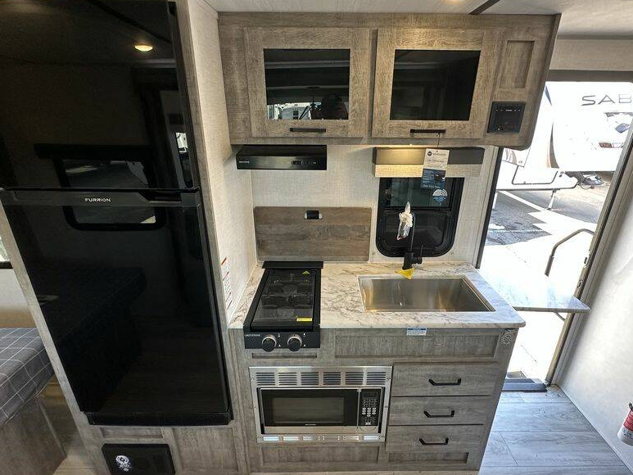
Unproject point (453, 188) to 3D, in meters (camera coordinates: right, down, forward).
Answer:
(0.87, -0.30, 2.06)

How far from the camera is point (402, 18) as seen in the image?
1.47m

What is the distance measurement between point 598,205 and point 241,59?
2.37 metres

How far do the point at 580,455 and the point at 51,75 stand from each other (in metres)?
3.30

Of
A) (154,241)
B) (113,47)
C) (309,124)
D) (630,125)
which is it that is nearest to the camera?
(113,47)

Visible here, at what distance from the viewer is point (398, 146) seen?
67.1 inches

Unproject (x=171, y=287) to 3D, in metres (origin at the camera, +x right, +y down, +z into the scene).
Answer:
(-0.62, 0.22, 1.41)

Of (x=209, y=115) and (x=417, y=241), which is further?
(x=417, y=241)

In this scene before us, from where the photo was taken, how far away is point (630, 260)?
6.29 ft

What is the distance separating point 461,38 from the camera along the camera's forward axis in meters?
1.47

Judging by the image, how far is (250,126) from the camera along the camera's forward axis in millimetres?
1609

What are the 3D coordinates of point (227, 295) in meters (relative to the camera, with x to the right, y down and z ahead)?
(-0.42, 0.28, 1.54)

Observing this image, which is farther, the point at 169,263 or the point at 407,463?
the point at 407,463

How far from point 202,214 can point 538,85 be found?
5.36 ft

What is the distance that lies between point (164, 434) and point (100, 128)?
154 cm

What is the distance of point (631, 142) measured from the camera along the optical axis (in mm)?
1890

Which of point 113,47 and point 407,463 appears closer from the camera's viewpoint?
point 113,47

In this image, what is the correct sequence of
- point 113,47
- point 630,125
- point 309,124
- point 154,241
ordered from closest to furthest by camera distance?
1. point 113,47
2. point 154,241
3. point 309,124
4. point 630,125

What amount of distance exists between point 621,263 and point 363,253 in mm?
1615

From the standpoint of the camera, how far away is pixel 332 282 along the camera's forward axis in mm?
1975

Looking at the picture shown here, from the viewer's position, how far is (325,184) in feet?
6.82

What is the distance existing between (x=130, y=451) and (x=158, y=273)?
1.13 meters

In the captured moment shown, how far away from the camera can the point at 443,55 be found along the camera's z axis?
4.91 feet
